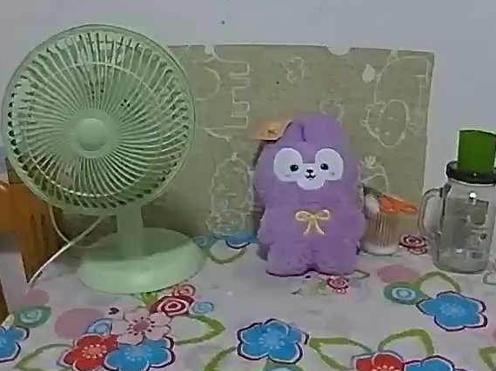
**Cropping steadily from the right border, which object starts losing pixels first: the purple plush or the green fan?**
the purple plush

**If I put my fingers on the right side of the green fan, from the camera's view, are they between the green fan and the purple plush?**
yes

